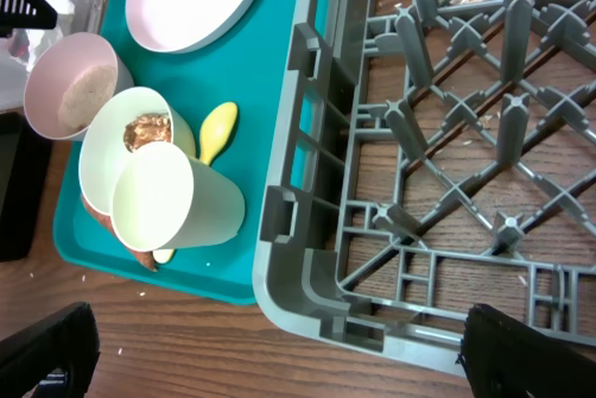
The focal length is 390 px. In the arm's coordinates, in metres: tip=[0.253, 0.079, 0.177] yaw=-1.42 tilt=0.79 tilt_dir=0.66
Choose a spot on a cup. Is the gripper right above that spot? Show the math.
Cup: pixel (178, 206)
Going straight down, the gripper lands at: (399, 296)
Gap right in the picture ~ -0.127 m
Gap up in the picture ~ 0.058 m
Picture right, in the arm's axes = (cos(yaw), sin(yaw)) = (cos(-1.42), sin(-1.42)) = (0.150, -0.989)
Picture up, in the arm's axes = (-sin(yaw), cos(yaw)) = (0.989, 0.150)
Move = gap right * picture right + gap up * picture up = -0.127 * (0.150, -0.989) + 0.058 * (0.989, 0.150) = (0.038, 0.134) m
New position = tip + move = (0.253, 0.079) + (0.038, 0.134) = (0.291, 0.213) m
Distance to move = sqrt(0.038**2 + 0.134**2) = 0.139 m
Lined up (within 0.02 m)? 0.139 >= 0.02, so no
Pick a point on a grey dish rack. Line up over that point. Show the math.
Grey dish rack: pixel (362, 35)
Going straight down, the gripper lands at: (399, 296)
Gap right in the picture ~ -0.014 m
Gap up in the picture ~ 0.190 m
Picture right, in the arm's axes = (cos(yaw), sin(yaw)) = (cos(-1.42), sin(-1.42)) = (0.150, -0.989)
Picture up, in the arm's axes = (-sin(yaw), cos(yaw)) = (0.989, 0.150)
Move = gap right * picture right + gap up * picture up = -0.014 * (0.150, -0.989) + 0.190 * (0.989, 0.150) = (0.186, 0.042) m
New position = tip + move = (0.253, 0.079) + (0.186, 0.042) = (0.439, 0.121) m
Distance to move = sqrt(0.186**2 + 0.042**2) = 0.191 m
Already lined up (within 0.02 m)? 0.191 >= 0.02, so no
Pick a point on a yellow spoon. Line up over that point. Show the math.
Yellow spoon: pixel (220, 120)
Going straight down, the gripper lands at: (399, 296)
Gap right in the picture ~ -0.146 m
Gap up in the picture ~ 0.148 m
Picture right, in the arm's axes = (cos(yaw), sin(yaw)) = (cos(-1.42), sin(-1.42)) = (0.150, -0.989)
Picture up, in the arm's axes = (-sin(yaw), cos(yaw)) = (0.989, 0.150)
Move = gap right * picture right + gap up * picture up = -0.146 * (0.150, -0.989) + 0.148 * (0.989, 0.150) = (0.124, 0.167) m
New position = tip + move = (0.253, 0.079) + (0.124, 0.167) = (0.377, 0.246) m
Distance to move = sqrt(0.124**2 + 0.167**2) = 0.208 m
Already lined up (within 0.02 m)? 0.208 >= 0.02, so no
